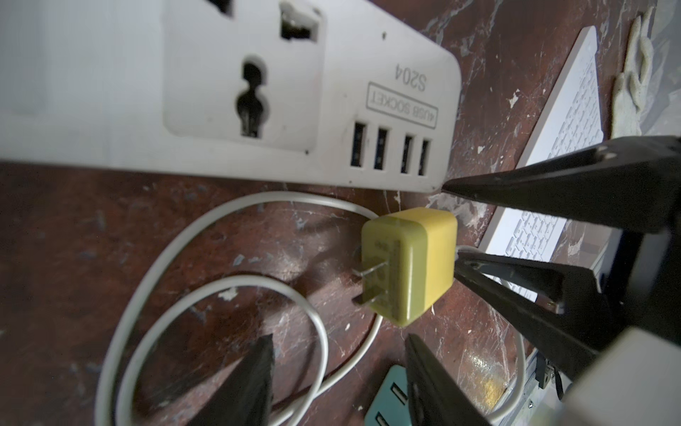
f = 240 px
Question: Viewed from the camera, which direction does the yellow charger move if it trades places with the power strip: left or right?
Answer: Left.

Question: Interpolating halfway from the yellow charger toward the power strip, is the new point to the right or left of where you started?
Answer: Left.

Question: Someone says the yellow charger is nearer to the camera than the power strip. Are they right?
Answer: No.

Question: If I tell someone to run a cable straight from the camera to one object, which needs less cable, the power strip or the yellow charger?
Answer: The power strip.

